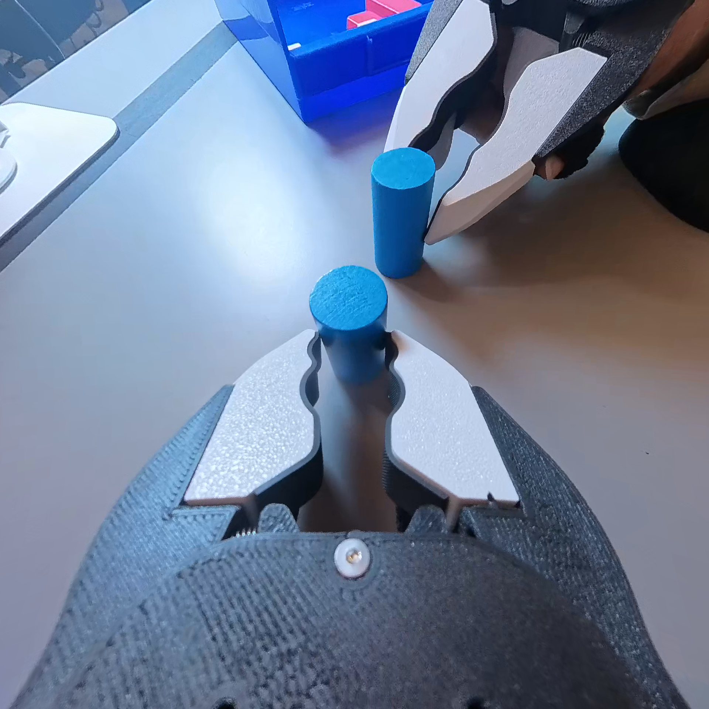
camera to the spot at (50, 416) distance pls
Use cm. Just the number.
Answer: 16.3
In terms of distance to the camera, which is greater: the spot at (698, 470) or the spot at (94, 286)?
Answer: spot at (94, 286)
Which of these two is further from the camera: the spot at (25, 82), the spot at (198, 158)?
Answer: spot at (25, 82)
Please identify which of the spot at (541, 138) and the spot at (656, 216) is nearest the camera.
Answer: spot at (541, 138)
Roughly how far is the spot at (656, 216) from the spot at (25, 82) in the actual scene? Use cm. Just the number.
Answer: 235.2
